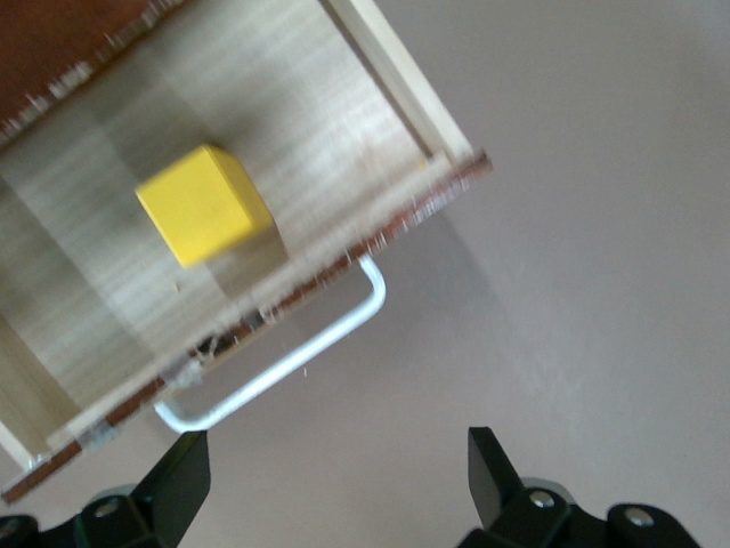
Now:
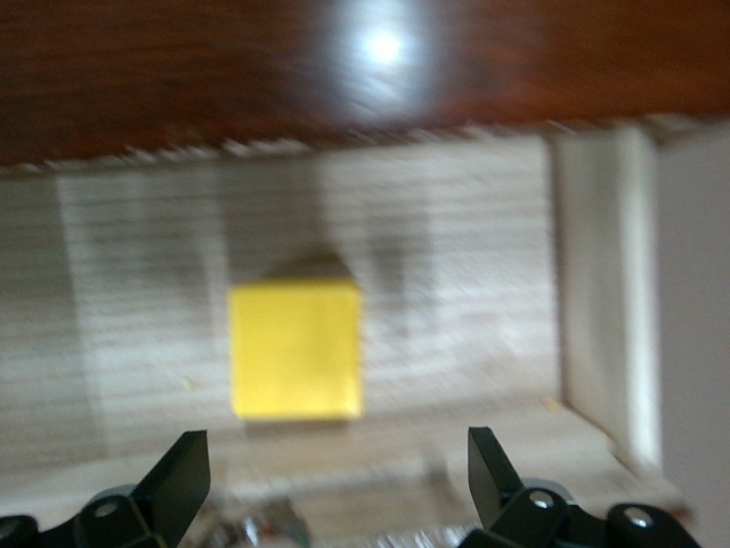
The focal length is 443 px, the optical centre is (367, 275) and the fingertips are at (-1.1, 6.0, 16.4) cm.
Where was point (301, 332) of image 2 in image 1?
[193, 195]
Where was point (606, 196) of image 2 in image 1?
out of view
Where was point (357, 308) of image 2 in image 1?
[219, 160]
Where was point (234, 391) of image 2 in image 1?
[175, 252]
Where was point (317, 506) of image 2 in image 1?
[269, 302]
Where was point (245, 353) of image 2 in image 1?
[167, 227]
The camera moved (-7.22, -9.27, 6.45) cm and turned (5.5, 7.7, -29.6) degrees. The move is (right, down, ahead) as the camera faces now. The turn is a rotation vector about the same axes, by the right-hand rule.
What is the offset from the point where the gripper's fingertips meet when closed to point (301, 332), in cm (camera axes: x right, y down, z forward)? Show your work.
In image 1: (193, 195)
Lens distortion: small
With the camera's turn undone = (193, 195) rotated by (-5.5, -7.7, 29.6) degrees = (183, 140)
Parallax in y = 140 − 332 = -192 px
Pixels from centre = 140 − 275 = -135 px
Depth = (focal length × move down − pixels from centre × move ahead) ÷ parallax = (443 × (-9.27) − (-135) × 6.45) ÷ (-192) = (-4106.61 − (-870.75)) ÷ (-192) = -3235.86 ÷ (-192) = 16.9 cm
Right of the camera = (x − centre x) × depth ÷ focal length = (301 − 367) × 16.9 ÷ 443 = -2.5 cm
Down from the camera = (y − centre y) × depth ÷ focal length = (332 − 275) × 16.9 ÷ 443 = 2.2 cm
Offset = (right, down, depth) − fingertips = (-2.5, 2.2, 16.9) − (-1.1, 6.0, 16.4) = (-1.4, -3.8, 0.5) cm
Between the fingers? no
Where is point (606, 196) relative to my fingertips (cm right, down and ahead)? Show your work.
In image 1: out of view, so can't triangulate
Estimated depth ≈ 18.0 cm
Right of the camera = (x − centre x) × depth ÷ focal length = (606 − 367) × 18.0 ÷ 443 = 9.7 cm
Down from the camera = (y − centre y) × depth ÷ focal length = (196 − 275) × 18.0 ÷ 443 = -3.2 cm
Offset = (right, down, depth) − fingertips = (9.7, -3.2, 18.0) − (-1.1, 6.0, 16.4) = (10.8, -9.2, 1.6) cm
Between the fingers? no
